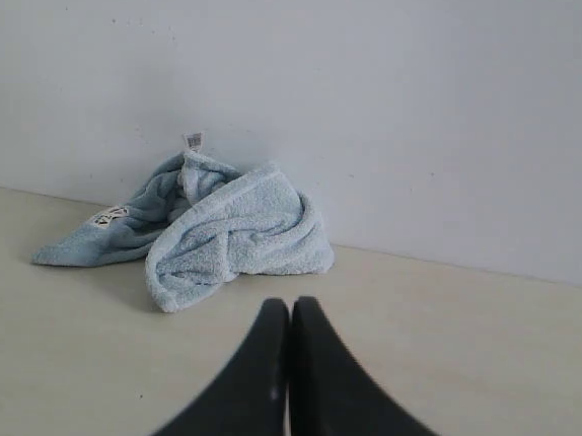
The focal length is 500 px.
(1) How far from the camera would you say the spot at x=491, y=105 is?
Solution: 590 mm
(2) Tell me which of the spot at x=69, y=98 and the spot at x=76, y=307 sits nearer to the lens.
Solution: The spot at x=76, y=307
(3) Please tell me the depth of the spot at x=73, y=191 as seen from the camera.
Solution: 787 mm
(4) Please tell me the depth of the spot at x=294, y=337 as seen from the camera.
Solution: 97 mm
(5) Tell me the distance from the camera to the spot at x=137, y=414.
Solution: 400 mm
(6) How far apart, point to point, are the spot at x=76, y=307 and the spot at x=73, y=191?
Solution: 315 mm
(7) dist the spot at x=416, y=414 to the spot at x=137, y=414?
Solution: 223 mm
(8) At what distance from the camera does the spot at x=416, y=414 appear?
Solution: 418 mm
